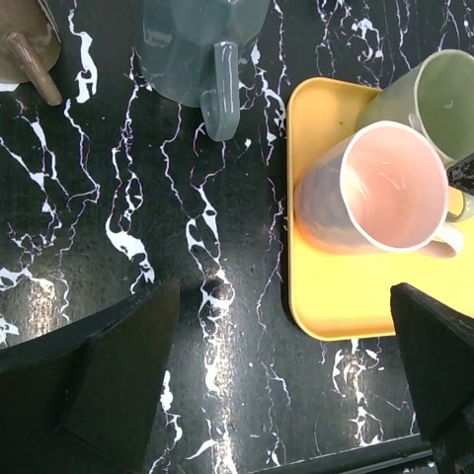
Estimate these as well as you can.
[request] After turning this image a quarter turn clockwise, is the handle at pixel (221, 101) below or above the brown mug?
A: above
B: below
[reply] B
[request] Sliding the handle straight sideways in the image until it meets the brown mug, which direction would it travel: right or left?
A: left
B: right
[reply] A
